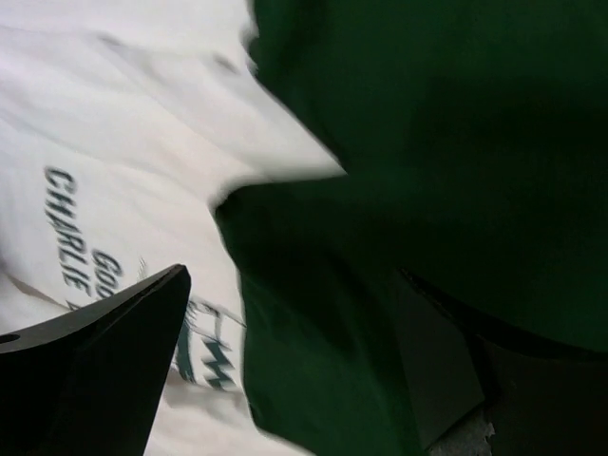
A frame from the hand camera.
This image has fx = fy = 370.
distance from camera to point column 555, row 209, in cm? 14.4 cm
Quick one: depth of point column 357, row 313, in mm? 197 mm
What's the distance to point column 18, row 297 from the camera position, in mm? 341 mm
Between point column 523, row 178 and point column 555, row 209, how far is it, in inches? 0.7 in
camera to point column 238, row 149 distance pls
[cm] 19.4 cm
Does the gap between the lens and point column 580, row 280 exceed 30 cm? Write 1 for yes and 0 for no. 0
